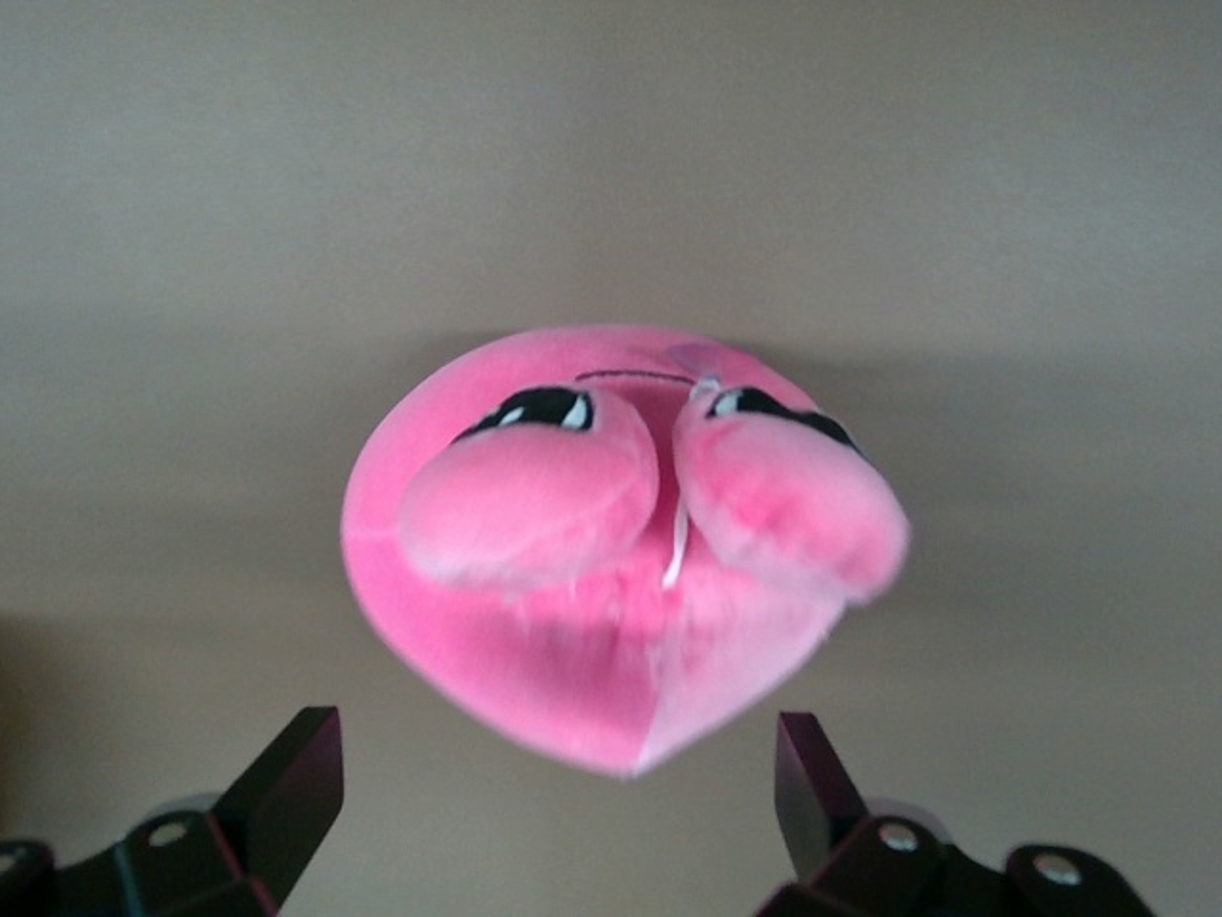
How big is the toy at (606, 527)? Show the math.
Real size ≈ 17.9 cm
Endpoints: (434, 684), (776, 373)
Size in pixels = √((776 - 434)² + (684 - 373)²) = 462 px
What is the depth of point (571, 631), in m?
0.207
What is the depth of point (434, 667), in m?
0.241
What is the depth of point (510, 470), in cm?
15.1
